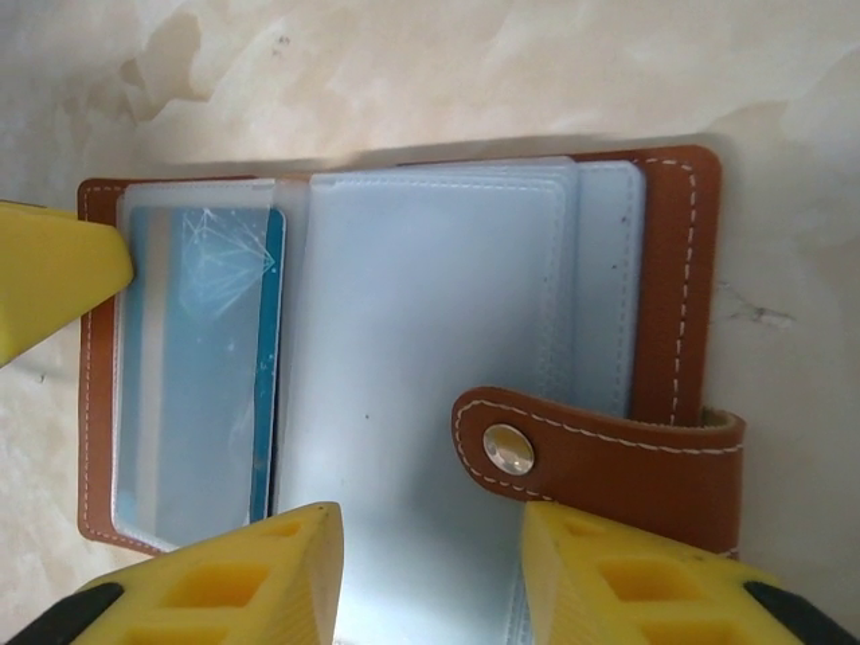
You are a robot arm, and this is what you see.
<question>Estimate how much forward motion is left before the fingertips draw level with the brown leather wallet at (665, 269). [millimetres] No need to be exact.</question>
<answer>8 millimeters</answer>
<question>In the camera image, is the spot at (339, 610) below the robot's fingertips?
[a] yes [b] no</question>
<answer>[a]</answer>
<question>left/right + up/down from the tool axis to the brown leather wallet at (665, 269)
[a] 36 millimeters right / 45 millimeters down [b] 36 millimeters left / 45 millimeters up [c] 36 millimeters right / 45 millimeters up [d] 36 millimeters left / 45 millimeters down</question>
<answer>[c]</answer>
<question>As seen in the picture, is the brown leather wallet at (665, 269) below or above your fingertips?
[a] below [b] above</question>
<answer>[b]</answer>
